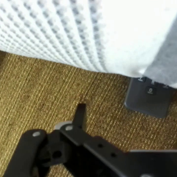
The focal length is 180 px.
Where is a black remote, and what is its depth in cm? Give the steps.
Pixel: (149, 98)
Edge pixels: (127, 90), (170, 103)
Size in the image = √((170 − 127)² + (103 − 90)²) = 45 px
True size ≈ 4.5 cm
Depth = focal length × true size / size in the image = 180 × 4.5 / 45 = 18.0 cm
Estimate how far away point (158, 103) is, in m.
0.184
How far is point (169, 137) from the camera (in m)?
0.201
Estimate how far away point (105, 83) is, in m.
0.203
